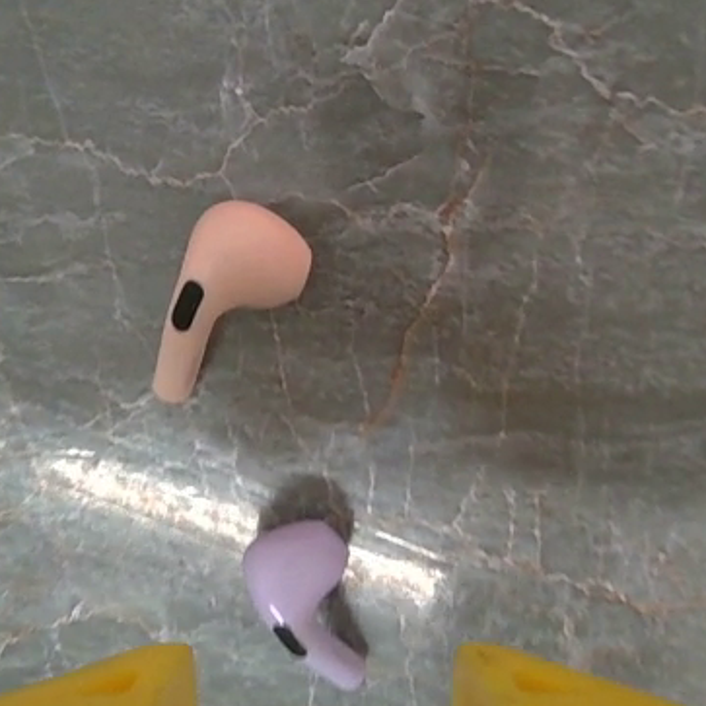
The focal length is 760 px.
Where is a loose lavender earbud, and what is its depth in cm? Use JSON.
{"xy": [306, 601], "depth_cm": 11.4}
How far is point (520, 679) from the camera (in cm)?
8.0
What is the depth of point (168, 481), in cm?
12.3
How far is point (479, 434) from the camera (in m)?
0.11
